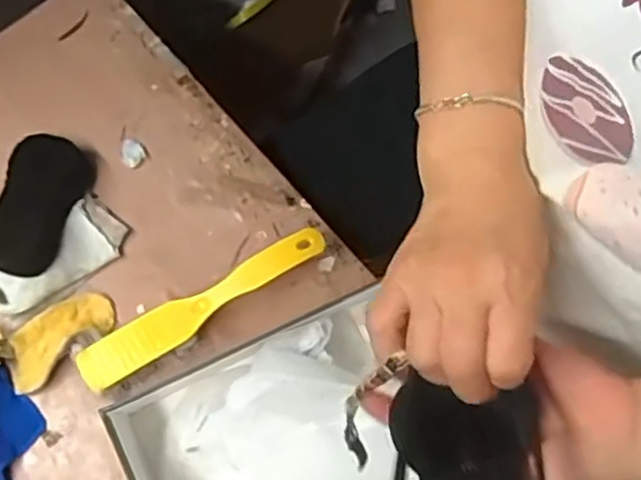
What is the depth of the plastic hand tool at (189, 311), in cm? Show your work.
Opposite edges: (82, 376), (324, 237)
True size across the line of sight ≈ 23.4 cm
Apparent size = √((324 − 82)² + (376 − 237)²) = 279 px
Focal length ≈ 700 px
Distance from the camera = focal length × true size ÷ apparent size = 700 × 23.4 ÷ 279 = 58.7 cm
